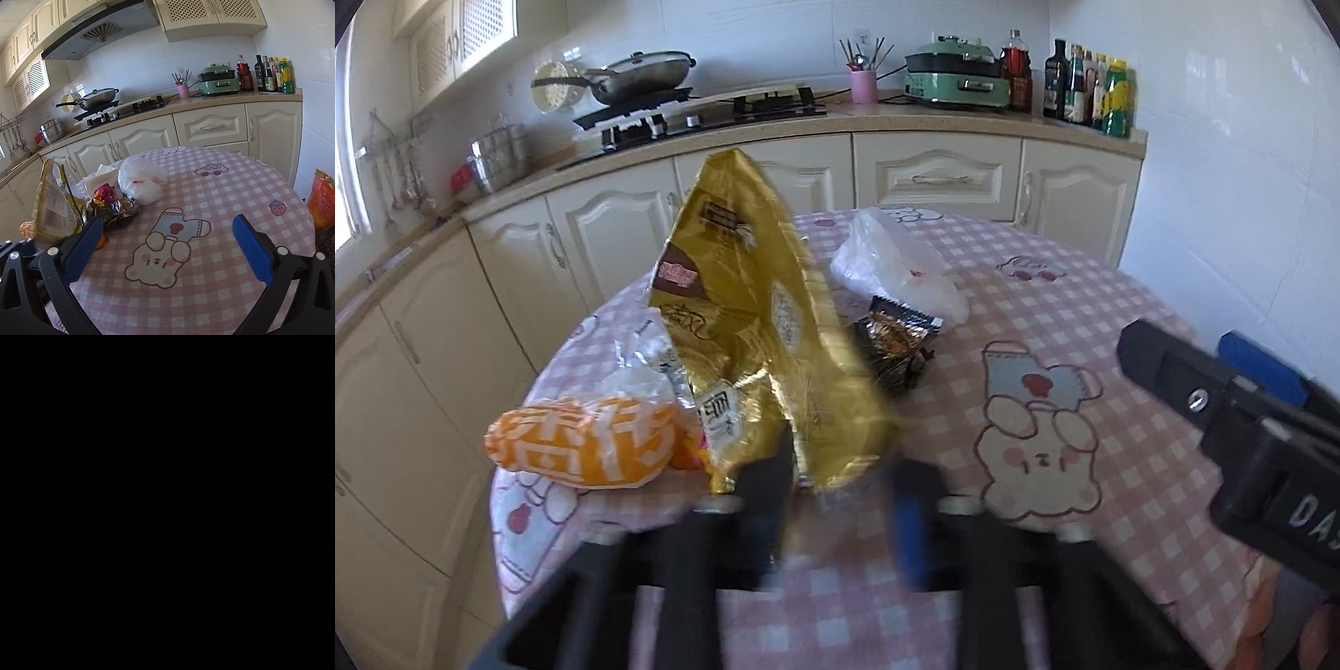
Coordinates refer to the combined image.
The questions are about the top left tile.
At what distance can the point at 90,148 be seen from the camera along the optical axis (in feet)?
3.243

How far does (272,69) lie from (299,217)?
104.5 cm

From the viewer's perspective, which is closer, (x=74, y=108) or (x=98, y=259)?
(x=98, y=259)

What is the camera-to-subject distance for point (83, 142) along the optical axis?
0.972 m

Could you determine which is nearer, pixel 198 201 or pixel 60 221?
pixel 60 221

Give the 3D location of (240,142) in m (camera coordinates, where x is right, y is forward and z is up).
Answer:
(0.423, 0.843, 0.144)

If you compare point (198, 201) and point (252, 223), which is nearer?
point (252, 223)

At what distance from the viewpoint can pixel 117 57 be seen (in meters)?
1.154

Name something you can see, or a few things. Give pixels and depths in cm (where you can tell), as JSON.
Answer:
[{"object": "gold bag", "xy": [54, 201], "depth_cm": 15.9}, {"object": "orange sack", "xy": [325, 203]}, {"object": "white plastic bag", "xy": [139, 180], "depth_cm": 28.3}]

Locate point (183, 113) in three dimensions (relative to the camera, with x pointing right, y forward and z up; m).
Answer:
(0.086, 0.814, 0.289)

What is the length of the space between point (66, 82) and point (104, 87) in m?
0.461

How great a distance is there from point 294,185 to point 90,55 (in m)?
2.136

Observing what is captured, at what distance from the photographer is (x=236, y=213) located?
0.208m

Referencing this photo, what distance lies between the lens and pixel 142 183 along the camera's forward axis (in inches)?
10.89

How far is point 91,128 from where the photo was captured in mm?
986

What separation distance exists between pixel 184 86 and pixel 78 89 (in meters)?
1.097

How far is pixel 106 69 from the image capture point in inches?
48.02

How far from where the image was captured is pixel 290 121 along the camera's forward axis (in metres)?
0.717
